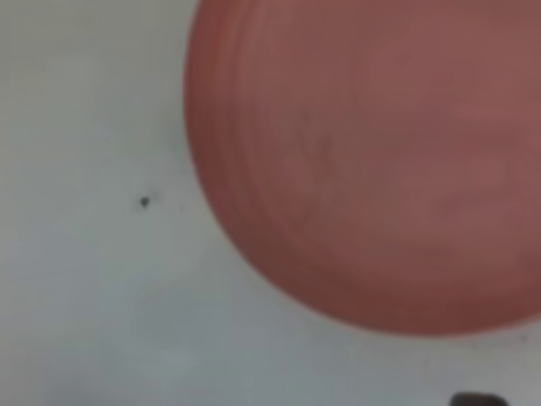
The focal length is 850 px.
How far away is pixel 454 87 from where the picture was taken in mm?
322

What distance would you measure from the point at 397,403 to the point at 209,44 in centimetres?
16.7

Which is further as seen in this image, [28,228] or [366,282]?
[28,228]

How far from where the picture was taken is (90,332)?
38.5cm

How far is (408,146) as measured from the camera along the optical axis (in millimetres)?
326

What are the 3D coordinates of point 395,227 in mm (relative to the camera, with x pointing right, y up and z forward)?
(48, -9, 323)

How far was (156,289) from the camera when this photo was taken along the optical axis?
14.65 inches

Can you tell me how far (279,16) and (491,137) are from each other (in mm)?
104

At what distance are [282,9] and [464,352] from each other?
158 mm

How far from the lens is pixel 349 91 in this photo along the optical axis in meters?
0.340

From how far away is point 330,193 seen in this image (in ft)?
1.106

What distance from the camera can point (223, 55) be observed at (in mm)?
363

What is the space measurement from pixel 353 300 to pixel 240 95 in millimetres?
101

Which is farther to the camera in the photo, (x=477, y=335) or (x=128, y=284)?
(x=128, y=284)

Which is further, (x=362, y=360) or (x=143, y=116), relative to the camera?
(x=143, y=116)

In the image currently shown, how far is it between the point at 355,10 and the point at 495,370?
5.91 inches

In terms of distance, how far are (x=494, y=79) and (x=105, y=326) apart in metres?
0.197

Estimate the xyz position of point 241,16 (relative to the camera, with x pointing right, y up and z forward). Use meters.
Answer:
(-0.012, 0.079, 0.363)

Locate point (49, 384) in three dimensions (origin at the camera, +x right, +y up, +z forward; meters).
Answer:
(-0.102, -0.084, 0.391)

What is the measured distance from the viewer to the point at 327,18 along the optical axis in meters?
0.349

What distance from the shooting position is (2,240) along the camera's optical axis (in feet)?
1.365
